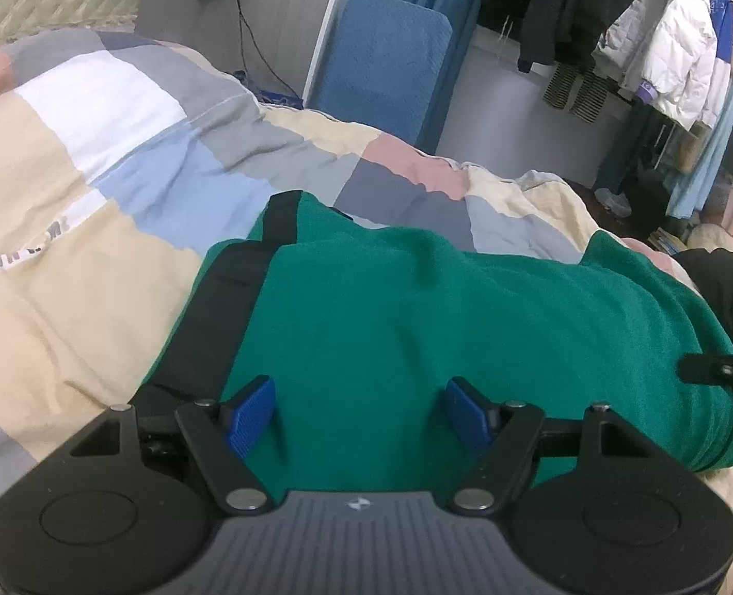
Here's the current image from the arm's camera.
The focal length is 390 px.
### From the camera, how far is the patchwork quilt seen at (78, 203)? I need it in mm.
Roughly 262 mm.

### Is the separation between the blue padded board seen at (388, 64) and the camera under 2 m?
Yep.

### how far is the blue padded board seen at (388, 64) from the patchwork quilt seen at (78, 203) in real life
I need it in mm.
Roughly 1142 mm.

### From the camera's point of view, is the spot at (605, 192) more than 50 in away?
Yep.

